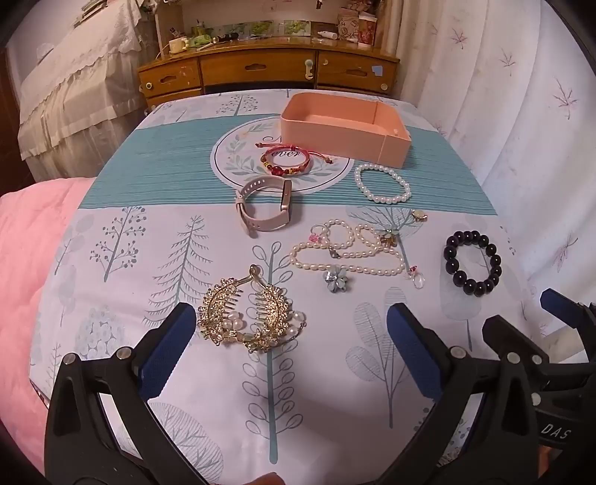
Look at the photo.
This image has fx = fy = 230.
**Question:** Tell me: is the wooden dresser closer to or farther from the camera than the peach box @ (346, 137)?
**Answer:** Farther.

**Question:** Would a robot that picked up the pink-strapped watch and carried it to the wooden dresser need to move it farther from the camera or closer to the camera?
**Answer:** Farther.

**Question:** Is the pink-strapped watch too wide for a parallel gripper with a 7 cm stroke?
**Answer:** Nope.

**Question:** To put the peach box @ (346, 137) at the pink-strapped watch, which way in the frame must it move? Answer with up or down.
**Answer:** Down.

